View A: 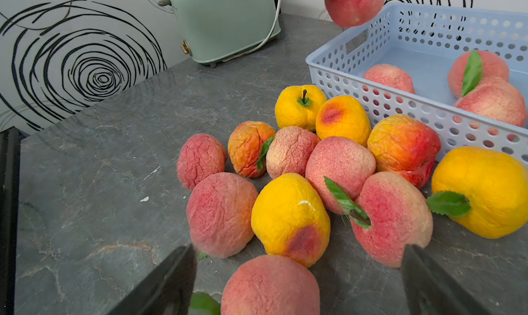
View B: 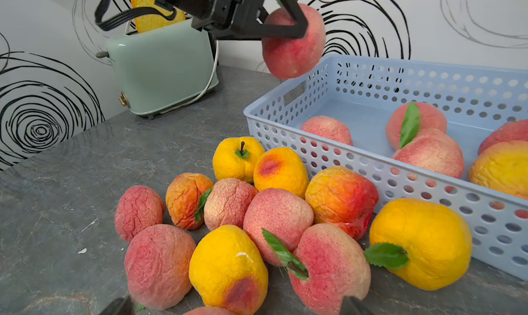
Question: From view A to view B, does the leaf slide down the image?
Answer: yes

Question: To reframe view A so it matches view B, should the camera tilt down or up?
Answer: up

